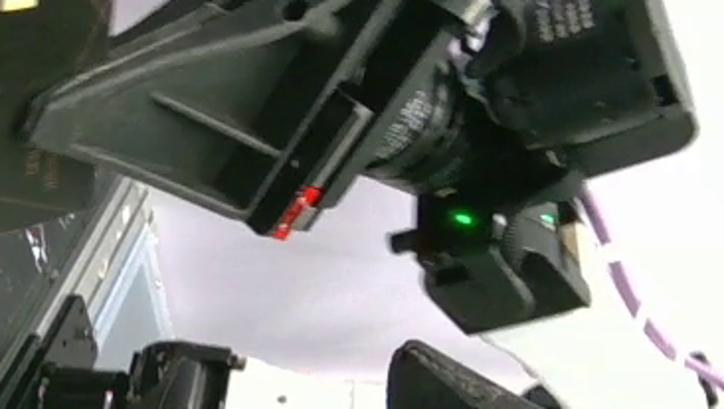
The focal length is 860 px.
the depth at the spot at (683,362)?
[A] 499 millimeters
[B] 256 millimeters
[A]
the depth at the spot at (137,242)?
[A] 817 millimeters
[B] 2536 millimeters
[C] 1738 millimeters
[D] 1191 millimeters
[A]
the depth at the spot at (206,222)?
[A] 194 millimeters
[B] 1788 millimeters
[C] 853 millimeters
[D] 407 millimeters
[C]
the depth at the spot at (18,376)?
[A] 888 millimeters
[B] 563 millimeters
[B]
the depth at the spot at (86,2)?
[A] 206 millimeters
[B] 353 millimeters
[A]
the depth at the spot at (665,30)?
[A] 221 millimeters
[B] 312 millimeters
[B]
